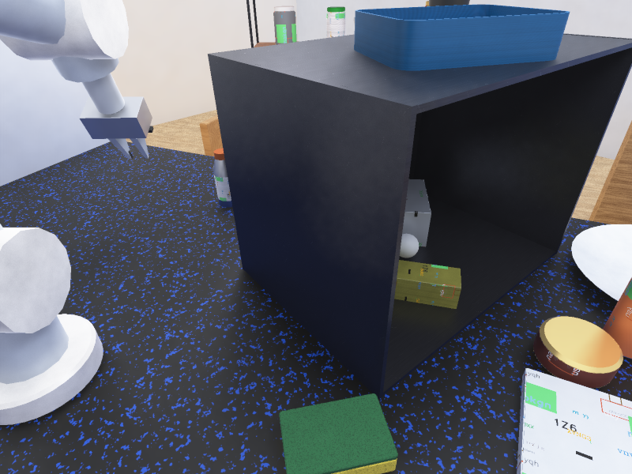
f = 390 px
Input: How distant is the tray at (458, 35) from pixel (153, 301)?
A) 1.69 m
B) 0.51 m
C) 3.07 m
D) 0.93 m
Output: B) 0.51 m
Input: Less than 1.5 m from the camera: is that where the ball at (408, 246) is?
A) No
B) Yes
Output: B) Yes
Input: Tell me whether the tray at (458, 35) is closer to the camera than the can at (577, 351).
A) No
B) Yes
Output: B) Yes
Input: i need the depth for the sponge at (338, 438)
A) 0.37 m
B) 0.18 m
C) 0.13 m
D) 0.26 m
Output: A) 0.37 m
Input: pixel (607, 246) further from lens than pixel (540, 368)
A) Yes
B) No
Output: A) Yes
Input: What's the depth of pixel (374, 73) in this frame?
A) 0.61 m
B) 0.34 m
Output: B) 0.34 m
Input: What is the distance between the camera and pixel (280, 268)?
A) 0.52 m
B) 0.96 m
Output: A) 0.52 m
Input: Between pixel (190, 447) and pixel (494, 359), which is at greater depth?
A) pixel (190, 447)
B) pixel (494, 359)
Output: B) pixel (494, 359)
